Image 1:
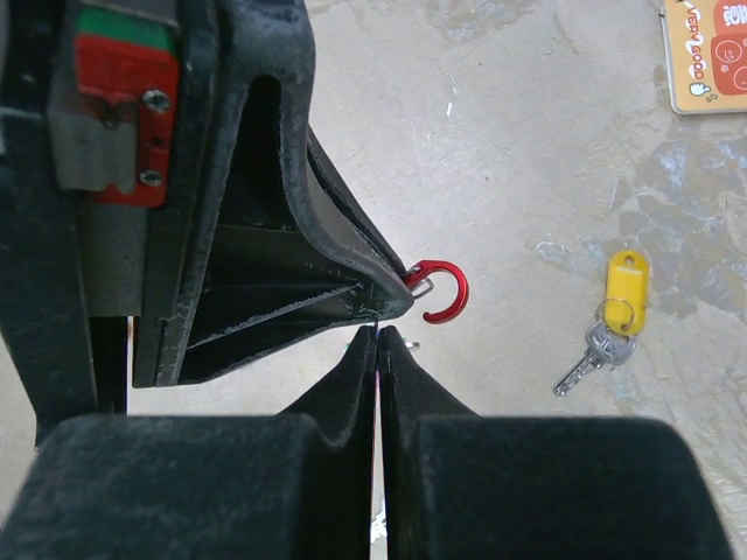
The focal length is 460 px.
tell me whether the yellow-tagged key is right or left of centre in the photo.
Right.
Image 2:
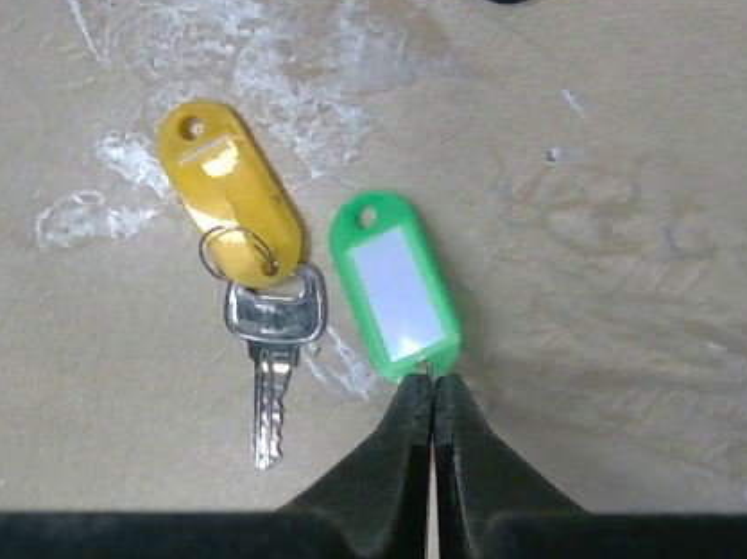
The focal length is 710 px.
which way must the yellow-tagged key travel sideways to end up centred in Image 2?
Right.
